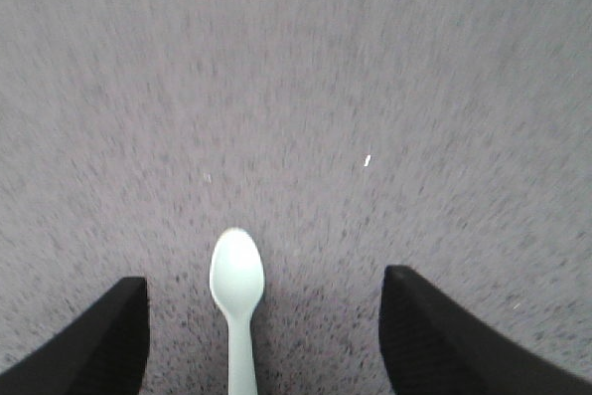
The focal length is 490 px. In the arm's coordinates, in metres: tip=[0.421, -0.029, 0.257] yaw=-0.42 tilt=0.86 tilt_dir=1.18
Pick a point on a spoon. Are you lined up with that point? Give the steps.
Spoon: at (237, 280)
Going straight down, the gripper lands at: (266, 383)
Offset right in the image ≈ -0.017 m
Offset up in the image ≈ 0.058 m
Image right, in the arm's axes = (cos(yaw), sin(yaw)) = (cos(-0.42), sin(-0.42)) = (0.913, -0.408)
Image up, in the arm's axes = (-sin(yaw), cos(yaw)) = (0.408, 0.913)
Move = offset right × image right + offset up × image up = -0.017 × (0.913, -0.408) + 0.058 × (0.408, 0.913) = (0.008, 0.060) m
Goal = tip + move = (0.421, -0.029) + (0.008, 0.060) = (0.429, 0.031) m
Distance to move = √(0.008² + 0.060²) = 0.061 m
Lined up (within 0.02 m)? 0.061 ≥ 0.02, so no
